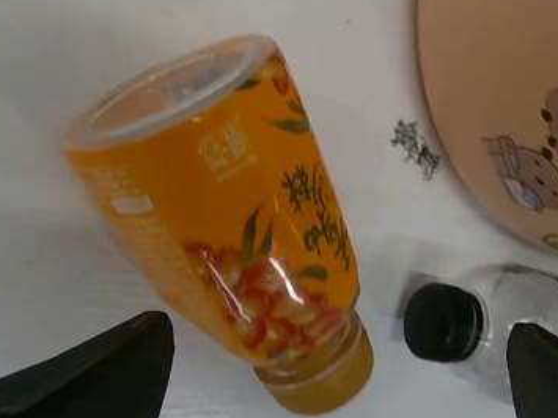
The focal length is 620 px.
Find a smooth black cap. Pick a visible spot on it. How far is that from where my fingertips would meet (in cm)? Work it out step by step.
Where the fingertips would meet: pixel (336, 332), depth ≈ 14.9 cm
Smooth black cap: pixel (444, 321), depth ≈ 24.2 cm
Forward = object depth - fingertip depth = 24.2 - 14.9 = 9.3 cm
Right of the fingertips ≈ 3.8 cm
Down from the fingertips ≈ 0.6 cm
Straight-line distance = √(forward² + right² + down²) = √(9.3² + 3.8² + 0.6²) = 10.1 cm
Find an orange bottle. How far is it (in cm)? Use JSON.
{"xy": [228, 219], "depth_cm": 15.1}
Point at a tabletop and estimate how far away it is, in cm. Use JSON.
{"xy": [0, 85], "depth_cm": 16.5}
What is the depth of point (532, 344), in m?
0.13
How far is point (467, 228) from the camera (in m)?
0.28
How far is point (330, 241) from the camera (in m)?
0.17
